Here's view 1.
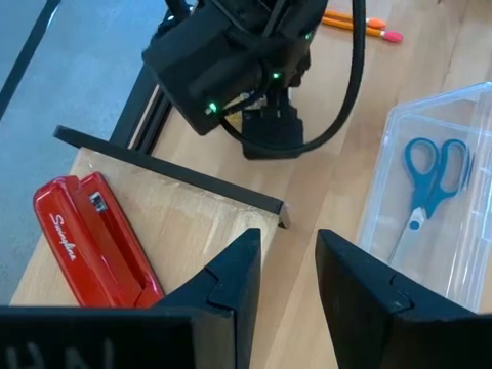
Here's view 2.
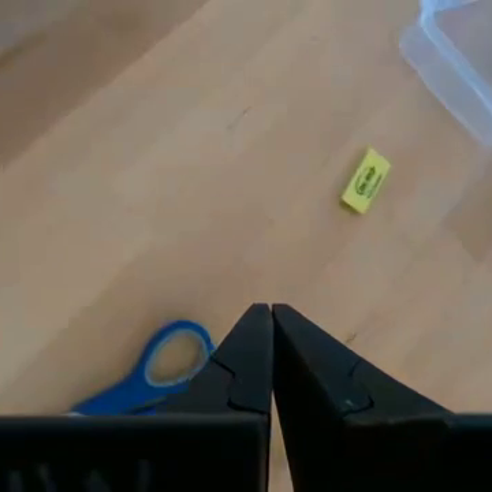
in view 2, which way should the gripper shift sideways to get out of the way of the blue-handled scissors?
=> right
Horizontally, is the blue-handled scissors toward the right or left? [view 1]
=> right
